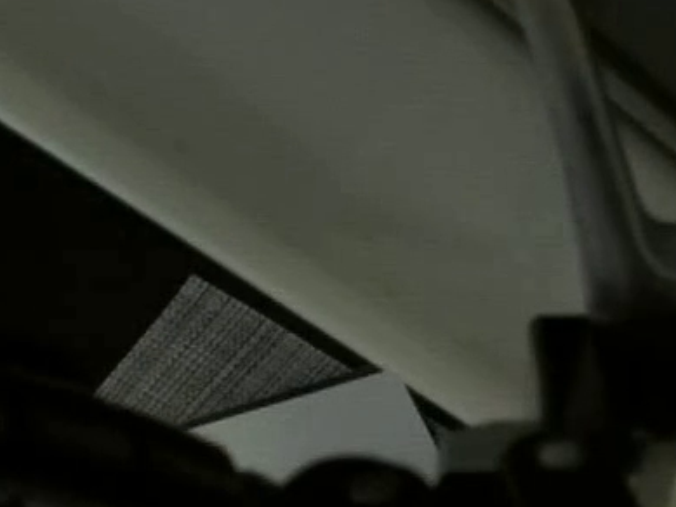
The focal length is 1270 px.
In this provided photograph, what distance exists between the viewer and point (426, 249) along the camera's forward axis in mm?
256

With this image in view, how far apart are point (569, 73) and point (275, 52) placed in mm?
96

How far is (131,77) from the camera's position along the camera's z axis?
9.48 inches

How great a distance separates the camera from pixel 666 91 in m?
0.239

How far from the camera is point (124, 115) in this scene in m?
0.243

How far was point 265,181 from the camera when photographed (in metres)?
0.249

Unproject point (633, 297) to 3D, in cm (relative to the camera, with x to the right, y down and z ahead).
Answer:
(3.7, 0.6, 15.8)

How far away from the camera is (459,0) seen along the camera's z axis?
0.236m

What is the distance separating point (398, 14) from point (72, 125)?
0.064m

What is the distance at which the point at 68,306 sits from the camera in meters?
0.479

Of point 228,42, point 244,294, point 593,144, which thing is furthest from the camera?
point 244,294

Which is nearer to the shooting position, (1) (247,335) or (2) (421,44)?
(2) (421,44)

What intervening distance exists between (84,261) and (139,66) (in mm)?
237

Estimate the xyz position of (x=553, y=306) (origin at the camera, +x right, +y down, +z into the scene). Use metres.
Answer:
(0.045, 0.011, 0.262)

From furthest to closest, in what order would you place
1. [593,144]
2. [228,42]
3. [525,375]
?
[525,375], [228,42], [593,144]

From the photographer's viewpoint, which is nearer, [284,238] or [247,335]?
[284,238]

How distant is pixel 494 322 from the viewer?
0.264 metres

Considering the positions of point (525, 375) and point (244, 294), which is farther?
point (244, 294)

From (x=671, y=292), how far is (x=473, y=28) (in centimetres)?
9.6

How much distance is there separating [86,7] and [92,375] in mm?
277

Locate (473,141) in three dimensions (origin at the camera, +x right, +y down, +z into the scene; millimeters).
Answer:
(27, -22, 248)

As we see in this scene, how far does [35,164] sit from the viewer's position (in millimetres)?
448

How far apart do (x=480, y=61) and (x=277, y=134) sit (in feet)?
0.134
